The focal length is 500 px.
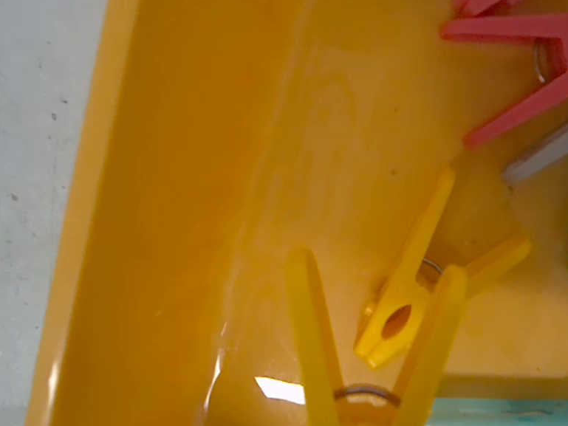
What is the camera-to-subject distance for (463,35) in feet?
0.41

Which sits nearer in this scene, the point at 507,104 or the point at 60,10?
the point at 507,104

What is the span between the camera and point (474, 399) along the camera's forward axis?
0.477ft

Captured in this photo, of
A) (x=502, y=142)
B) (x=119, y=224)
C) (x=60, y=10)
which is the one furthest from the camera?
(x=60, y=10)

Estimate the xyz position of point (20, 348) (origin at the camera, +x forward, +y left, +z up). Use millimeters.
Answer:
(186, 88, -43)

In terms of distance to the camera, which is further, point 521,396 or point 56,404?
point 521,396

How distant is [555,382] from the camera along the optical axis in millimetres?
140

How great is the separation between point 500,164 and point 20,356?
0.556 ft

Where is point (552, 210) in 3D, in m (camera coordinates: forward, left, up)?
(0.132, -0.078, 0.001)

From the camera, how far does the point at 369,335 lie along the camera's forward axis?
143 millimetres

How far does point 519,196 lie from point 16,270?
6.42 inches

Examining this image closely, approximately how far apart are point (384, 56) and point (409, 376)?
0.08m

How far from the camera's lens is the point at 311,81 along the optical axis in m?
0.14

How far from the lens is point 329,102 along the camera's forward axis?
0.14m

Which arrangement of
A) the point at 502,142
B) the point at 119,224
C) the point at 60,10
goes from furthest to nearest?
the point at 60,10, the point at 502,142, the point at 119,224

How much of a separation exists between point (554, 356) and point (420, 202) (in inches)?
2.36

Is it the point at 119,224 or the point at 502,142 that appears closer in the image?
the point at 119,224

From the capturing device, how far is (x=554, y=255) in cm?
13.4

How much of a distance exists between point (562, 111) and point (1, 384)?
201 millimetres

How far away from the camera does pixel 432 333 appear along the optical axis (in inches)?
3.39

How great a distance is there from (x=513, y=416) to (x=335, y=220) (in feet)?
0.25

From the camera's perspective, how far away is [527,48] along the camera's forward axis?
0.412ft

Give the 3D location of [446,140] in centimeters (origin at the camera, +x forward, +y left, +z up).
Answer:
(13.5, -4.7, 1.9)
